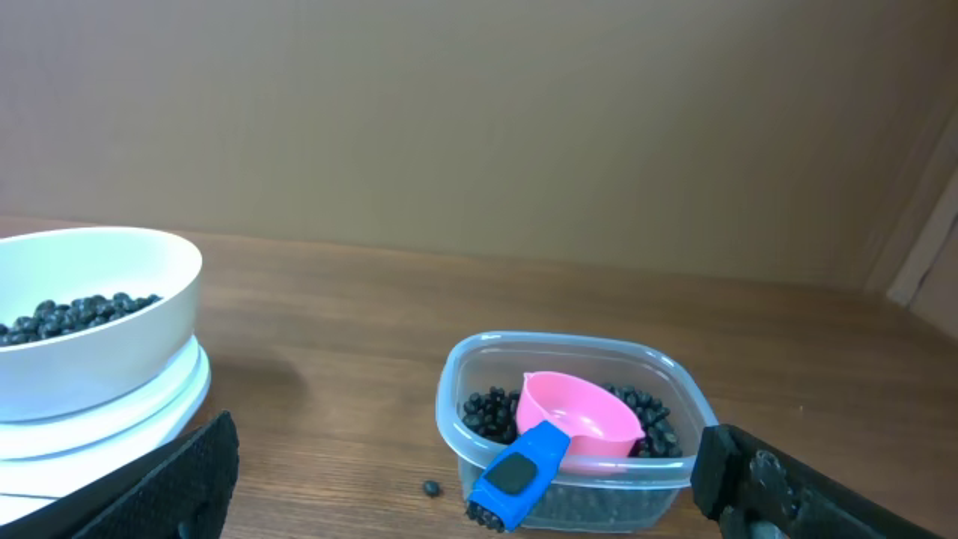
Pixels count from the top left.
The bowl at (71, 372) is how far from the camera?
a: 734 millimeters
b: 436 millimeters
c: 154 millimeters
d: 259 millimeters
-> d
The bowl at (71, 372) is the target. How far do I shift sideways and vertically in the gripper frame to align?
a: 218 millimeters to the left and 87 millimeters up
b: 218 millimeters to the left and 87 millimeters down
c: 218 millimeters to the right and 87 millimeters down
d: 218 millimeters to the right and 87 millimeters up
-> b
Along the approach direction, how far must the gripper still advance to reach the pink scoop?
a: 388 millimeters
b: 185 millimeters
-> b
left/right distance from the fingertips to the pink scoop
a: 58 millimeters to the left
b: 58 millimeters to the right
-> b
